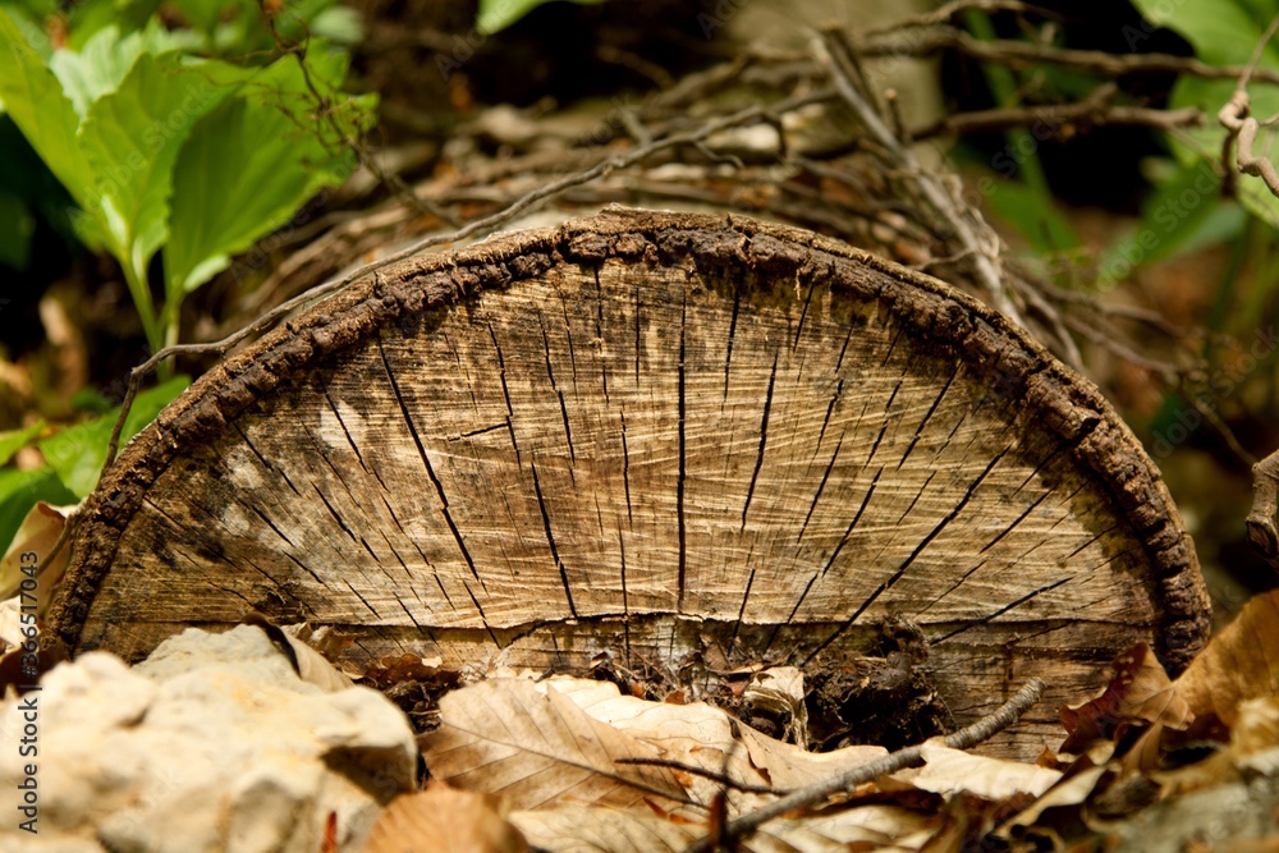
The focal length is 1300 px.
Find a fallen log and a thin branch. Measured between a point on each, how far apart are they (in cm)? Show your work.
Fallen log: pixel (651, 478), depth: about 30.5 cm
Thin branch: pixel (455, 234), depth: about 32.8 cm
Gap in the image plane: about 7.8 cm
Depth gap = 32.8 - 30.5 = 2.3 cm
Total distance = sqrt(gap in the image plane^2 + depth gap^2) = sqrt(7.8^2 + 2.3^2) = 8.1 cm
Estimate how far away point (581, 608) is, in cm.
31.5
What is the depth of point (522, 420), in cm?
29.9
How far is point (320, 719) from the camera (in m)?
0.263
